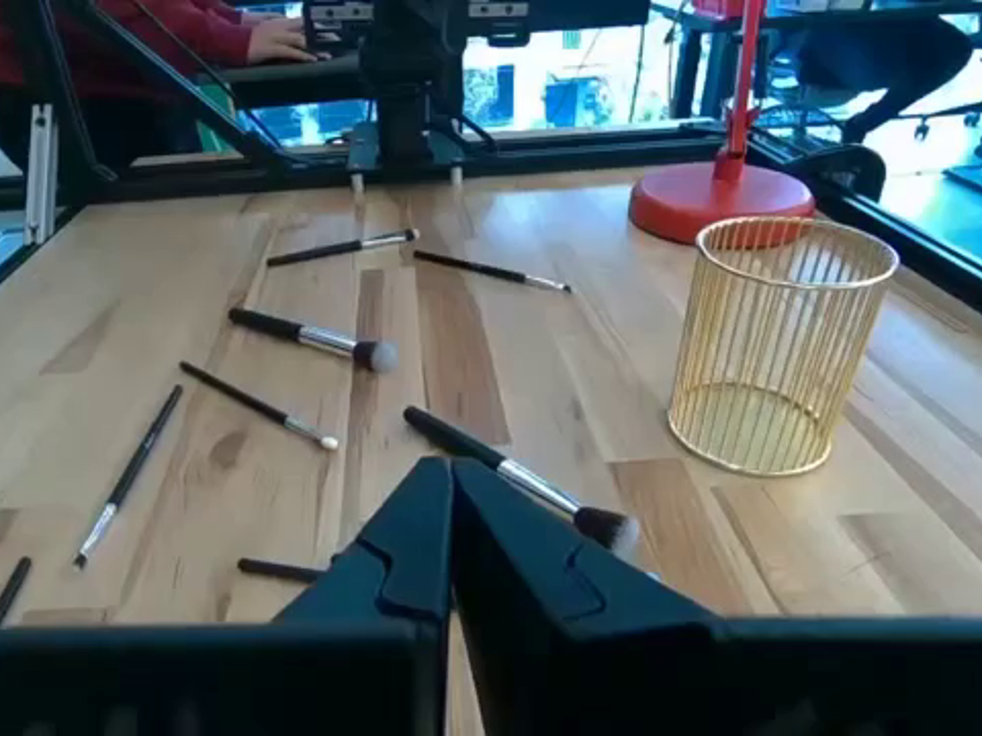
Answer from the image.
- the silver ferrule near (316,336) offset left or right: Left by 0.064 m.
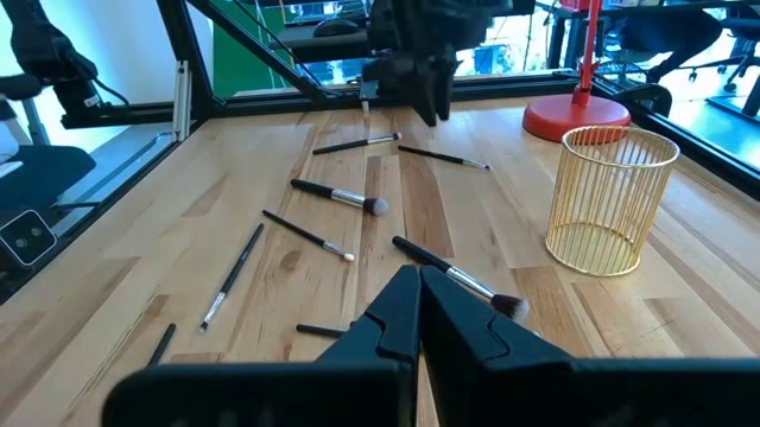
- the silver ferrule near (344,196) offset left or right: Left by 0.060 m.
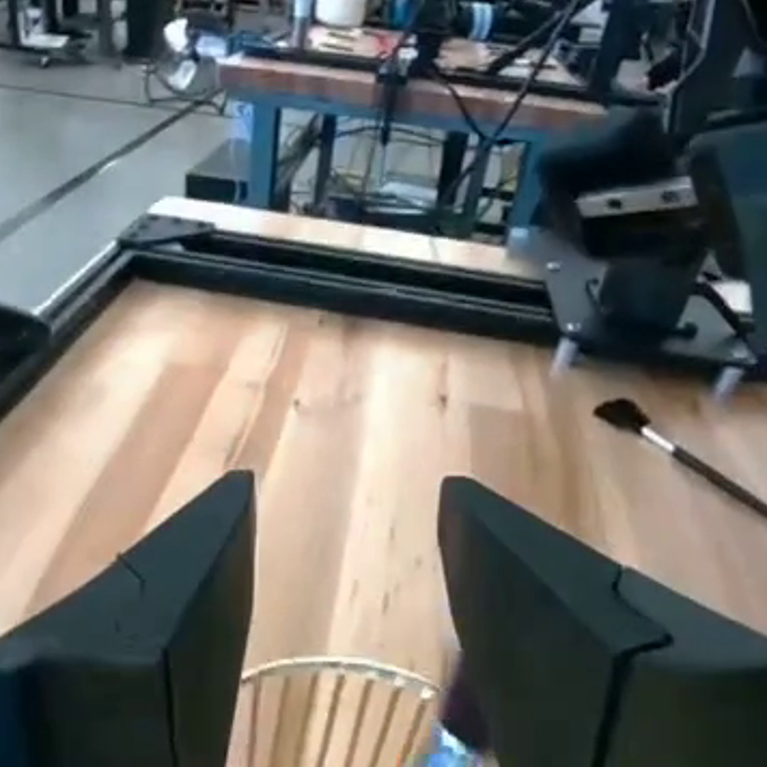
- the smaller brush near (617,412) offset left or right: Right by 0.178 m.
